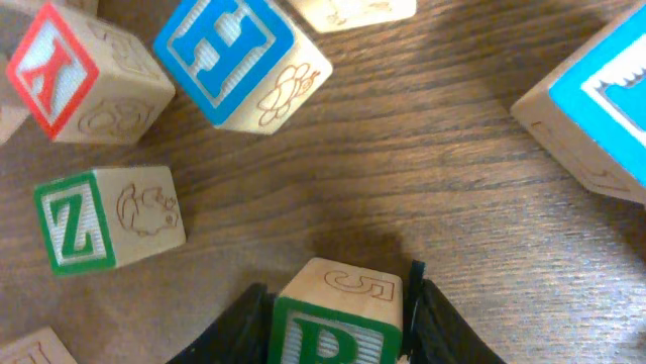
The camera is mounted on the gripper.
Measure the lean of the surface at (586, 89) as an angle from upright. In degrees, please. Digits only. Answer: 87
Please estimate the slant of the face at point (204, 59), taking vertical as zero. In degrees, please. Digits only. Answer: 89
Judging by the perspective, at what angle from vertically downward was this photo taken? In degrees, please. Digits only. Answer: 18
